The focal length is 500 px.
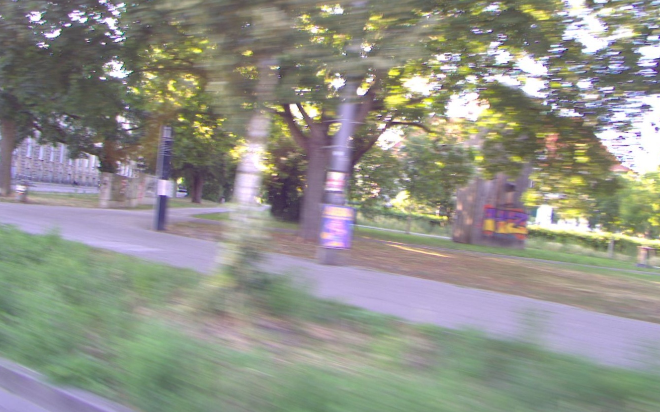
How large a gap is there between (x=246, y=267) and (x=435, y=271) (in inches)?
302

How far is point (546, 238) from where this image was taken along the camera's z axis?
41.8 meters

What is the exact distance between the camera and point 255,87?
5231 millimetres

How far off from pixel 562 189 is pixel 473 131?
3795 mm

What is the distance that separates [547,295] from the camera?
9.81m

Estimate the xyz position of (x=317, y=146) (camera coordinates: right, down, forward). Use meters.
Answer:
(-0.36, -1.69, 14.91)

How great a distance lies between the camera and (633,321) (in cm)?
781

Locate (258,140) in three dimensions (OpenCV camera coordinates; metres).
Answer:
(-0.78, -0.69, 5.47)

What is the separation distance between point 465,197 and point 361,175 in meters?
6.19

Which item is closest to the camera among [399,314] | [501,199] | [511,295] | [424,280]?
[399,314]

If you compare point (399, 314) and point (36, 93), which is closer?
point (399, 314)

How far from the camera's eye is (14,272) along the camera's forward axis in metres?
5.70

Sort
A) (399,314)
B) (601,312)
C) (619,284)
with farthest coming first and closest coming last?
(619,284) > (601,312) > (399,314)

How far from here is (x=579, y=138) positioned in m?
14.4

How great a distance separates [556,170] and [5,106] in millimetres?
19450

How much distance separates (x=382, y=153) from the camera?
3029cm

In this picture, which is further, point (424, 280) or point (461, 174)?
point (461, 174)

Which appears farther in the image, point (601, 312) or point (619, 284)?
point (619, 284)

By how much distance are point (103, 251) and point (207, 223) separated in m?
10.9

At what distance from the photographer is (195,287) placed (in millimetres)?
6510

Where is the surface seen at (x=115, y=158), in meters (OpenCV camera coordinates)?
(-13.78, -2.92, 32.27)

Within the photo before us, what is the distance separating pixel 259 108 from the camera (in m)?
5.34

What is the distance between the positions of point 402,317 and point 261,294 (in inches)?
78.3
